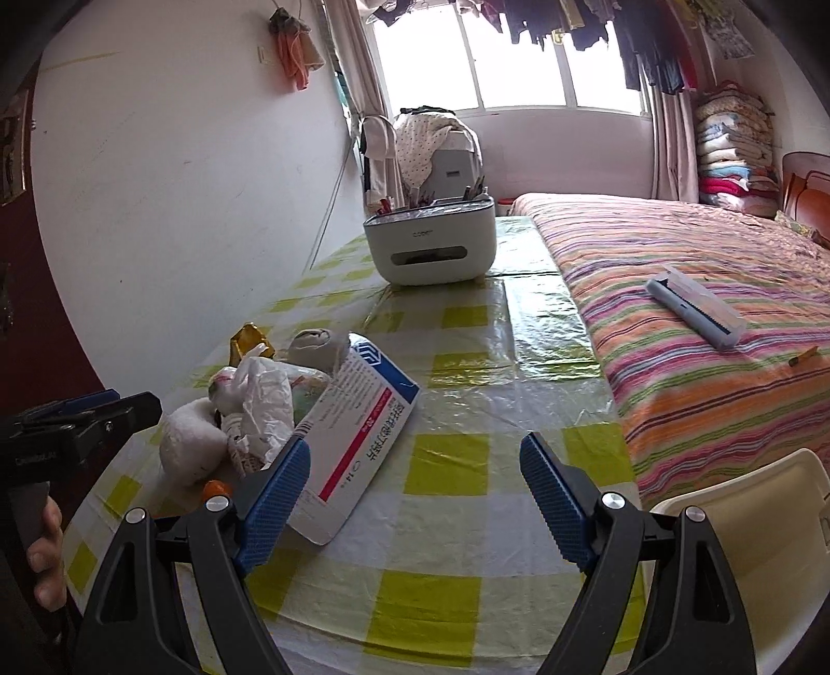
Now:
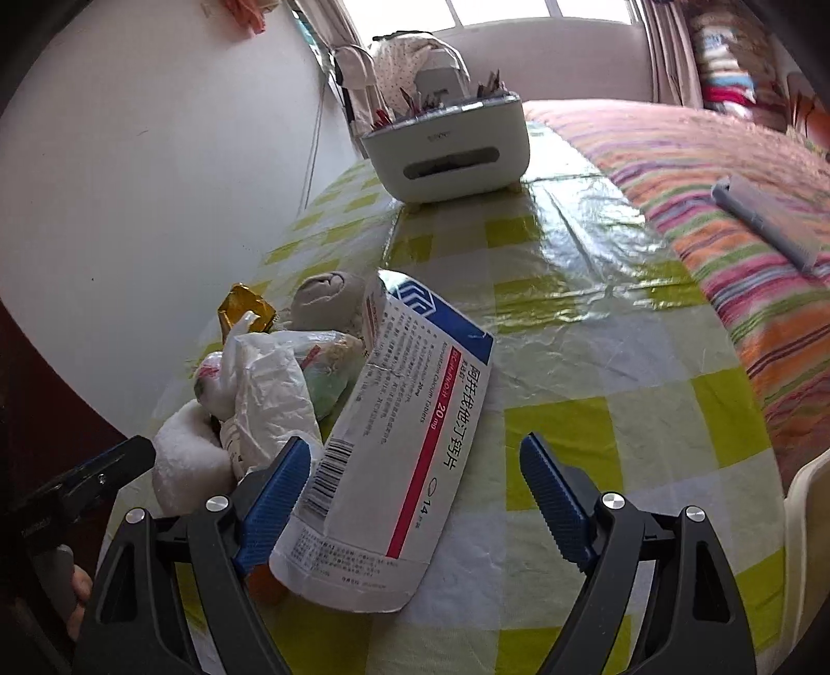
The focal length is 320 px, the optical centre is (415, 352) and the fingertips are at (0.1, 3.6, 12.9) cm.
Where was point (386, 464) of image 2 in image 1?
[329, 442]
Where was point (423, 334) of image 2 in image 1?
[368, 375]
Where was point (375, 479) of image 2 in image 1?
[321, 447]
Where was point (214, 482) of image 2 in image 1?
[214, 449]
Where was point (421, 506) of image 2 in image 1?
[346, 475]
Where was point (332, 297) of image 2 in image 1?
[318, 347]
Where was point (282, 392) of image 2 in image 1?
[276, 396]
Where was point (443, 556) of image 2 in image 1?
[357, 515]
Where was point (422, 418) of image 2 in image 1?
[356, 422]
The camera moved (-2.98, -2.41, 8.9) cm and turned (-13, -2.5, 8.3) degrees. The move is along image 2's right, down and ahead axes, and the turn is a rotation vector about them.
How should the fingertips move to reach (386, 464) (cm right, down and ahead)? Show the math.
Same point in image 1: (329, 442)
Lens distortion: small
With the camera's turn undone = (329, 442) rotated by (13, 2.5, -8.3) degrees = (355, 377)
Disparity in y = 377 − 464 = -87 px
Pixels from centre = 377 − 352 = 25 px
Depth = (focal length × move down − pixels from centre × move ahead) / disparity = (320 × (-2.41) − 25 × 8.9) / (-87) = (-771.2 − 222.5) / (-87) = -993.7 / (-87) = 11.4 cm
Right of the camera ≈ -1.1 cm
Down from the camera ≈ 4.2 cm
Offset = (right, down, depth) − fingertips = (-1.1, 4.2, 11.4) − (0.1, 3.6, 12.9) = (-1.2, 0.6, -1.5) cm
Between the fingers? yes
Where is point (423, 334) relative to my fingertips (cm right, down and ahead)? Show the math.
Same point in image 1: (368, 375)
Lens distortion: small
With the camera's turn undone = (368, 375) rotated by (13, 2.5, -8.3) degrees = (380, 308)
Disparity in x = 380 − 423 = -43 px
Pixels from centre = 380 − 415 = -35 px
Depth = (focal length × move right − pixels from centre × move ahead) / disparity = (320 × (-2.98) − (-35) × 8.9) / (-43) = (-953.6 − (-311.5)) / (-43) = -642.1 / (-43) = 14.9 cm
Right of the camera = (x − centre x) × depth / focal length = (423 − 415) × 14.9 / 320 = 0.4 cm
Down from the camera = (y − centre y) × depth / focal length = (334 − 352) × 14.9 / 320 = -0.8 cm
Offset = (right, down, depth) − fingertips = (0.4, -0.8, 14.9) − (0.1, 3.6, 12.9) = (0.3, -4.4, 2.0) cm
Between the fingers? no
